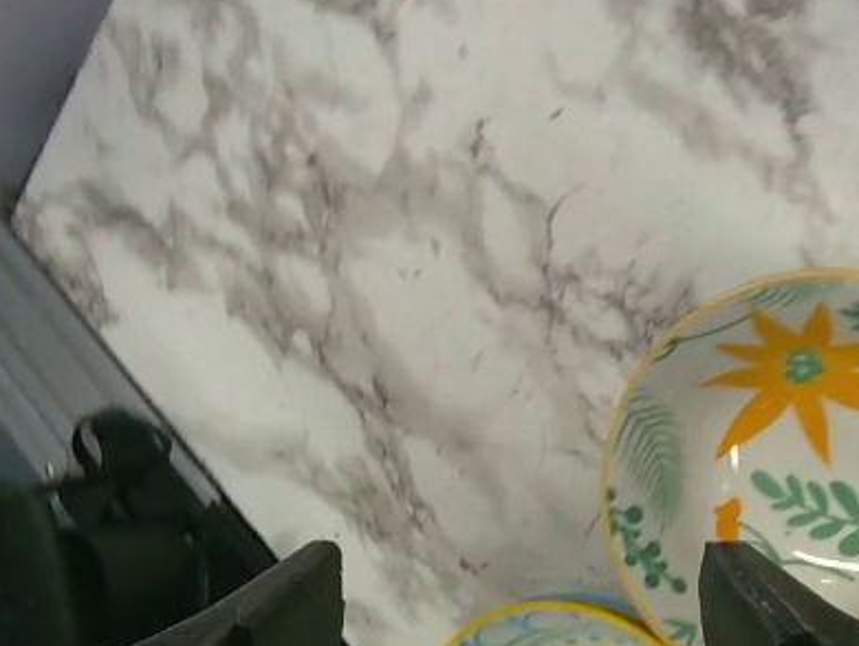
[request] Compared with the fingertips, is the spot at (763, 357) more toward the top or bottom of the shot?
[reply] The spot at (763, 357) is nearer the top of the shot than the fingertips.
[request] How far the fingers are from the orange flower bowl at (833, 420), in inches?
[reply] Distance from the claw tips to the orange flower bowl at (833, 420) is estimated at 6.4 inches.
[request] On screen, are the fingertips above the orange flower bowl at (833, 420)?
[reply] No.
